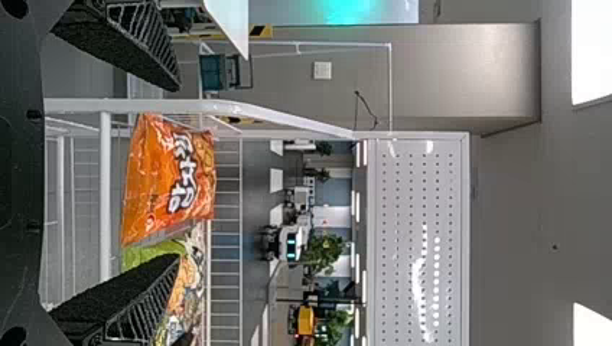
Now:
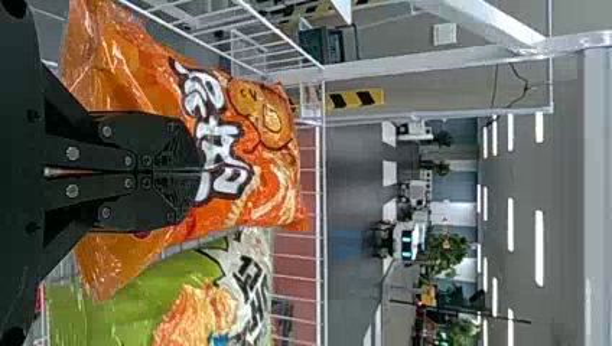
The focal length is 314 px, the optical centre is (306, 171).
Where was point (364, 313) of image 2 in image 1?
[253, 314]
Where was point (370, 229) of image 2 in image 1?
[258, 234]
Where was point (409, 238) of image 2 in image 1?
[293, 240]
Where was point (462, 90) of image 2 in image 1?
[335, 117]
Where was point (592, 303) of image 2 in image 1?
[368, 254]
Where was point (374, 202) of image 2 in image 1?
[262, 208]
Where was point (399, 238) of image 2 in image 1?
[284, 241]
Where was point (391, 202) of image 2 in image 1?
[278, 207]
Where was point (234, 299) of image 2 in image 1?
[193, 268]
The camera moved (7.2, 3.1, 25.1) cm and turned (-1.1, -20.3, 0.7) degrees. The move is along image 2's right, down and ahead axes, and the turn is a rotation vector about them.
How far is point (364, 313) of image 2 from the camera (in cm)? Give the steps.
Match in image 1: (253, 314)
Lens distortion: small
Corrected for the turn = (253, 314) rotated by (1.1, 20.3, -0.7) degrees = (367, 307)
Parallax in y = 307 - 313 = -6 px, too small to triangulate
Estimated depth ≈ 534.4 cm
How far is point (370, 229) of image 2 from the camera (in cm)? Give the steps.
Match in image 1: (258, 234)
Lens distortion: small
Corrected for the turn = (258, 234) rotated by (1.1, 20.3, -0.7) degrees = (371, 228)
Parallax in x = 371 - 370 = 1 px, too small to triangulate
Estimated depth ≈ 591.5 cm
